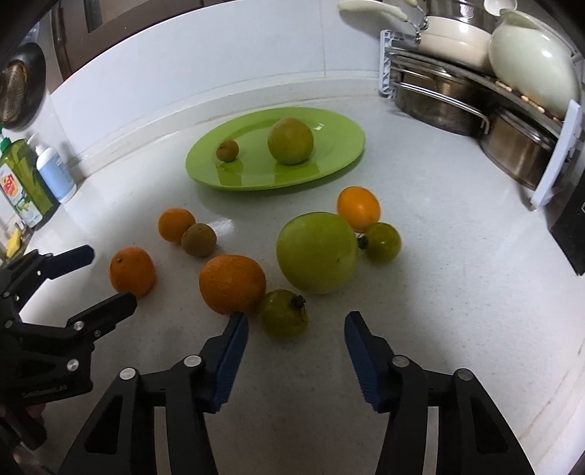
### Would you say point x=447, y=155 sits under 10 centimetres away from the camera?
Nope.

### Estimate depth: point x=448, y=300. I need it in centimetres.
The camera is 13.3 centimetres from point x=448, y=300.

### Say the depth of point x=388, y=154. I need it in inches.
The depth is 10.2 inches.

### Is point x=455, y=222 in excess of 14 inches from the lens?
Nope.

